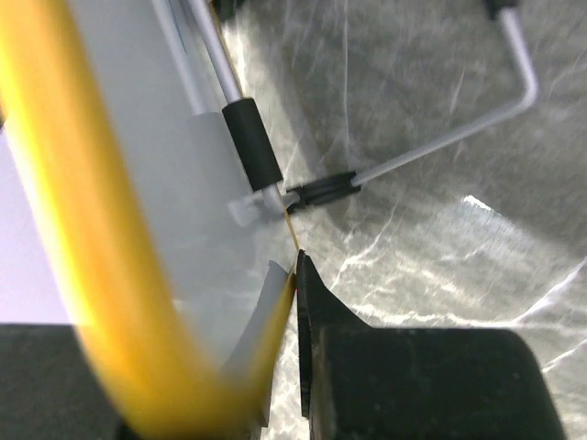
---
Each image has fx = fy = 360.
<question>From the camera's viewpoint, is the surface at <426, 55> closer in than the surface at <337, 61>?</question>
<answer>yep</answer>
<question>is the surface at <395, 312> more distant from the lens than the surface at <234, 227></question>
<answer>yep</answer>
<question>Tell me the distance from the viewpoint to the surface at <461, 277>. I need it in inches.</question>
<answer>Its depth is about 6.9 inches.</answer>
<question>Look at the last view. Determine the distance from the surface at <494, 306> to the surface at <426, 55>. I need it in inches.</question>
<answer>Just about 4.7 inches.</answer>
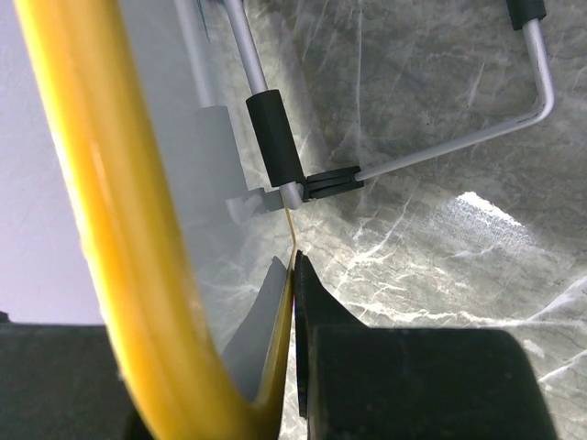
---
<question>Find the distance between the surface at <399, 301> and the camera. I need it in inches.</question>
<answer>8.5 inches from the camera.</answer>
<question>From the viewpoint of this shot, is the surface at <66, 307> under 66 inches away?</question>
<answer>yep</answer>
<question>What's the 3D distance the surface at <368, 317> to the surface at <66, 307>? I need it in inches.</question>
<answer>Straight line: 32.0 inches.</answer>
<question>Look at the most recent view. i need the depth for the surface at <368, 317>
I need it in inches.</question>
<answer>Depth: 9.5 inches.</answer>
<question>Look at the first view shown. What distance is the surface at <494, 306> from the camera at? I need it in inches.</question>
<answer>6.5 inches from the camera.</answer>
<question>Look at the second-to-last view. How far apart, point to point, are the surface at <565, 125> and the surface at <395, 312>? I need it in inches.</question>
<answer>approx 5.2 inches</answer>
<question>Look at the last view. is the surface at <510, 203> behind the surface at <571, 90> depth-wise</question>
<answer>yep</answer>
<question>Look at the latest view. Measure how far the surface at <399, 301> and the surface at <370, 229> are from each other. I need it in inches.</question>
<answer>Straight line: 1.8 inches.</answer>
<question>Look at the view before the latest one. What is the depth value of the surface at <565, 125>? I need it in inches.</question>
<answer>It's roughly 4.9 inches from the lens.</answer>
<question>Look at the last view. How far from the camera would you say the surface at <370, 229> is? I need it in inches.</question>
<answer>I'd estimate 8.6 inches.</answer>
